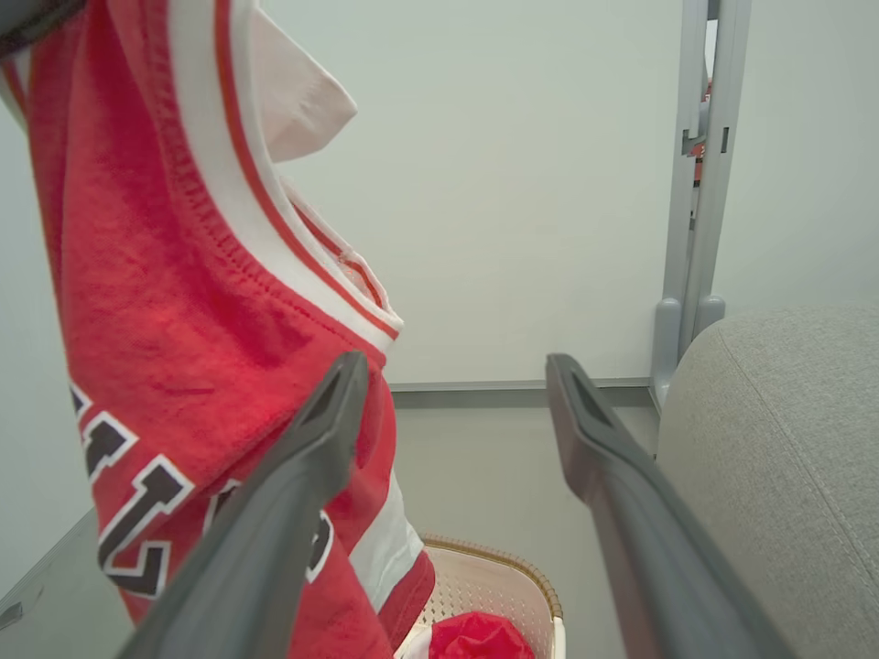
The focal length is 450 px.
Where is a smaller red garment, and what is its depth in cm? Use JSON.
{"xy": [474, 634], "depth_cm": 47.9}
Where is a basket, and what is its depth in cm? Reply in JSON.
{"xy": [487, 582], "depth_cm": 48.0}
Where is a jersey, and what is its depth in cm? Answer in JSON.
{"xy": [218, 294], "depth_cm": 11.9}
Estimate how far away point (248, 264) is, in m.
0.121
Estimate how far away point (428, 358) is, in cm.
87.9
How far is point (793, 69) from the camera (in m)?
0.573
